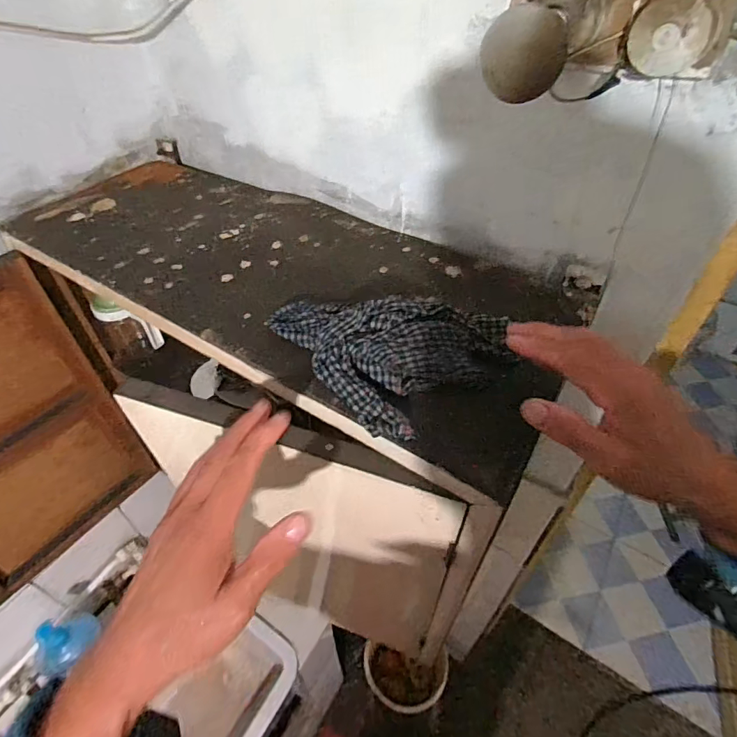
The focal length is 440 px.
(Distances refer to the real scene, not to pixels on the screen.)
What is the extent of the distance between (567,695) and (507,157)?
1876mm

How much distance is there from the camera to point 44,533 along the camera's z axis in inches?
36.54

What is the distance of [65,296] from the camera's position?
0.734 metres

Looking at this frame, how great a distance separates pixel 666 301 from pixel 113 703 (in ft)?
1.893

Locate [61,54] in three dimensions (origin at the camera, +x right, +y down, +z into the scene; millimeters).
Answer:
(-452, -463, 621)

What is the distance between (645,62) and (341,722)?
1.861m

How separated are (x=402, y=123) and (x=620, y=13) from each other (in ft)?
0.807

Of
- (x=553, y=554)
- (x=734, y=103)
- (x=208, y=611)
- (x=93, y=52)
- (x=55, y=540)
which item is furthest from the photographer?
(x=553, y=554)

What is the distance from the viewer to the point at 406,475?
1.313ft

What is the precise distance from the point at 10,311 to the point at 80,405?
0.232m

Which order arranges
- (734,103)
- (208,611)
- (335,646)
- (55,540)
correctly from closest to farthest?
(208,611) < (734,103) < (55,540) < (335,646)

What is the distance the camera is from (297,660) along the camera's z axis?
1.132 metres

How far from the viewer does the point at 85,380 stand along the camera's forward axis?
81.6cm

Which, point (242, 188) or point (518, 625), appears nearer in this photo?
point (242, 188)

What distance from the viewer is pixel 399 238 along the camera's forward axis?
0.598 meters

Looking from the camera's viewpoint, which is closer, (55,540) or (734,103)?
(734,103)

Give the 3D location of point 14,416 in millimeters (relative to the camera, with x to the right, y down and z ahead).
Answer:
(-602, 79, 762)

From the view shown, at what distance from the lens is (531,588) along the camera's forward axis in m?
1.925

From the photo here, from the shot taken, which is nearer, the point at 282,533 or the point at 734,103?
the point at 282,533

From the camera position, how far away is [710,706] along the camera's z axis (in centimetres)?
158.3

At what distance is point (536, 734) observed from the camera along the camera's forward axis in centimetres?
157.4

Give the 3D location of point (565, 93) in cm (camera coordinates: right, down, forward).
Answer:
(18.6, -26.1, 40.3)

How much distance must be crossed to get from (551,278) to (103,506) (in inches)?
40.57
